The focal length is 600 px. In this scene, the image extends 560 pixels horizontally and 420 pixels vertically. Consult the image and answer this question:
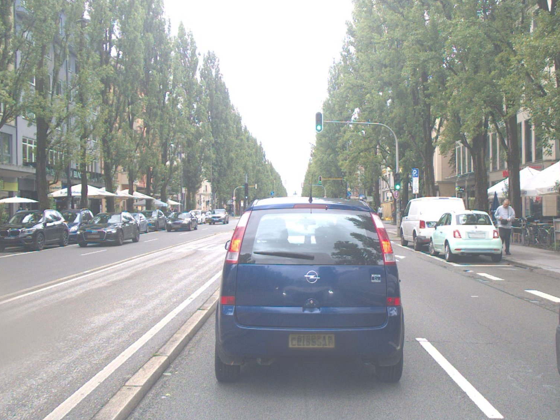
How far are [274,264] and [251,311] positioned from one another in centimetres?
42

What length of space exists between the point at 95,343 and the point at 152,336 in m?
0.65

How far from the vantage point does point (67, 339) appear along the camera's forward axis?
666 centimetres

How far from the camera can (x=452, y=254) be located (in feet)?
58.0

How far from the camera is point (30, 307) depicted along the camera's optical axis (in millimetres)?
9249

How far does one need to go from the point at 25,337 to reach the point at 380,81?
47.7m

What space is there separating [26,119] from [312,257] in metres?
40.7

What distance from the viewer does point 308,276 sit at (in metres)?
4.91

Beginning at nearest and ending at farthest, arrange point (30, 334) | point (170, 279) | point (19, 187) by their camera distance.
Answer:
point (30, 334) < point (170, 279) < point (19, 187)

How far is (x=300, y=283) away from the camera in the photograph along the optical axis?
16.0 ft

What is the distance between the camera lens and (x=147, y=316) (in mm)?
8147

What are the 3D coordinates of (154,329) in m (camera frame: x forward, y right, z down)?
(7.20, -1.47, 1.34)

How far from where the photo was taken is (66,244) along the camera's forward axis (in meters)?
28.6

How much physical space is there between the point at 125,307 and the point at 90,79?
36.0 metres

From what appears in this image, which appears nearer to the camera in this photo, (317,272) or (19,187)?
(317,272)

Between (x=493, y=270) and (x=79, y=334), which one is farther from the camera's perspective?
(x=493, y=270)

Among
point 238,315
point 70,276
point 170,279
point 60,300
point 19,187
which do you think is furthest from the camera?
point 19,187

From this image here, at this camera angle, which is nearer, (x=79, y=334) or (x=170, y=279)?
(x=79, y=334)

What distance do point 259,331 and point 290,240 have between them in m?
1.64

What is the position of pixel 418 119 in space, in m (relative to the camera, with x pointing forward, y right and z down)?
(43.85, 10.12, -6.34)

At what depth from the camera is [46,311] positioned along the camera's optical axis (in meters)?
8.59

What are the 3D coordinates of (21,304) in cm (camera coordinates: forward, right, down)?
(951, -396, 138)

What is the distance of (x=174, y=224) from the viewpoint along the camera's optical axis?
4619 centimetres
